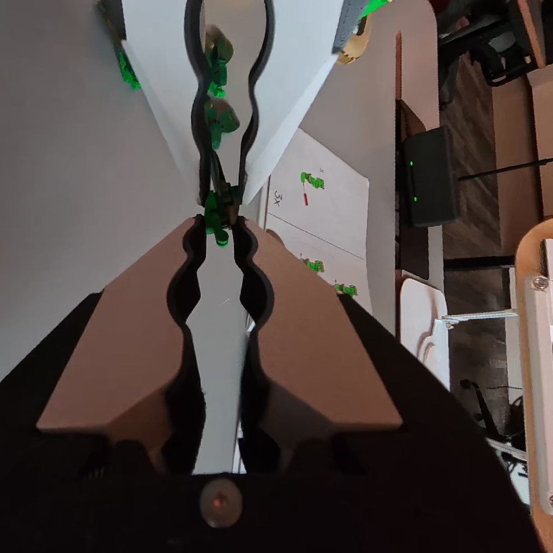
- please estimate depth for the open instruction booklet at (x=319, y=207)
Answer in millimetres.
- 362 millimetres.
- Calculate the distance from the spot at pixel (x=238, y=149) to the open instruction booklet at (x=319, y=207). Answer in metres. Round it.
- 0.11 metres.
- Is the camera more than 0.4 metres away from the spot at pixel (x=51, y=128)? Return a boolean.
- False
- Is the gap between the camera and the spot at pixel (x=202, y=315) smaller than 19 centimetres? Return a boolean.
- False
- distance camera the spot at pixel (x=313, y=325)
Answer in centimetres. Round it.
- 9 centimetres.
